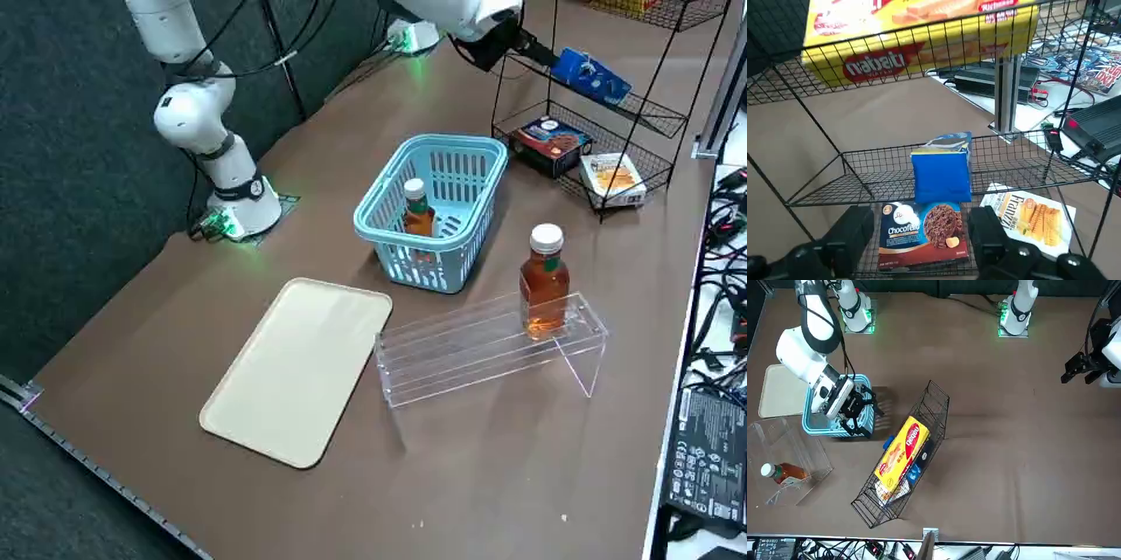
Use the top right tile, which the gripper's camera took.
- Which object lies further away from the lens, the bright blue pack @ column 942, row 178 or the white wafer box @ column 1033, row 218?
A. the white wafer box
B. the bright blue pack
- A
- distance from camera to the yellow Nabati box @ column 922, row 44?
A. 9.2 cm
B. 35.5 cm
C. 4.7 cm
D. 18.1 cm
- D
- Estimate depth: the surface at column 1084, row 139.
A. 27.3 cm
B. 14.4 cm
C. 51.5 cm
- C
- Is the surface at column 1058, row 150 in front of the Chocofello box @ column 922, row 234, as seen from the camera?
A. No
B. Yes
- A
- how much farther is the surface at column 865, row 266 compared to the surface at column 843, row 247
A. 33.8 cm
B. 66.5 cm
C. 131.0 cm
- A
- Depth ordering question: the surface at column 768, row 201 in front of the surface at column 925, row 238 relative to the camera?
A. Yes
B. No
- B
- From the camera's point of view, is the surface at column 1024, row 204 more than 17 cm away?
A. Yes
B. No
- A
